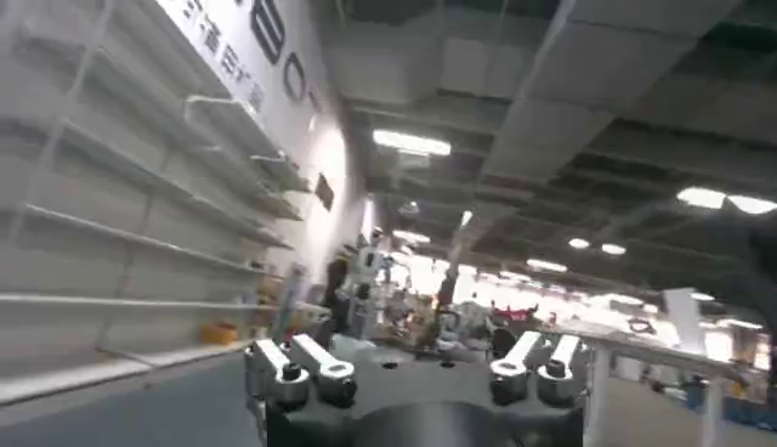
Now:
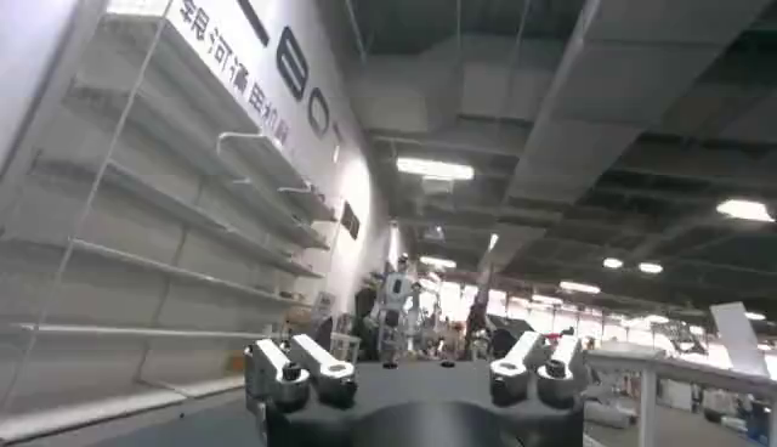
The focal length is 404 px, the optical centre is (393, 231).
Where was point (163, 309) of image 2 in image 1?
[127, 278]
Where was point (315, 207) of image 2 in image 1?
[288, 177]
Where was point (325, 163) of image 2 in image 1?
[300, 132]
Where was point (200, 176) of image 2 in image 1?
[167, 141]
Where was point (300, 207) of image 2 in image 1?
[273, 176]
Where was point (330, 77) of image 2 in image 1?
[308, 41]
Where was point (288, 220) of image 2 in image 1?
[260, 189]
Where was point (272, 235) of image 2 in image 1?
[243, 204]
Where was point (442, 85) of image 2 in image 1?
[422, 58]
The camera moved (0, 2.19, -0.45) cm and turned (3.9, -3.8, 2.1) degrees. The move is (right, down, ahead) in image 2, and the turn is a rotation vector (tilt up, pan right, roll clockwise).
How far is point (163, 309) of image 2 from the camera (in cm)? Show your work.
Same point in image 1: (127, 278)
Lens distortion: small
Corrected for the turn = (127, 278) rotated by (-3.9, 3.8, -2.1) degrees = (164, 313)
Disparity in y = 313 - 309 = 4 px, too small to triangulate
Estimated depth ~ 230.3 cm
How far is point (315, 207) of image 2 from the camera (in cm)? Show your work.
Same point in image 1: (288, 177)
Lens distortion: small
Corrected for the turn = (288, 177) rotated by (-3.9, 3.8, -2.1) degrees = (315, 209)
Disparity in y = 209 - 207 = 2 px, too small to triangulate
Estimated depth ~ 392.8 cm
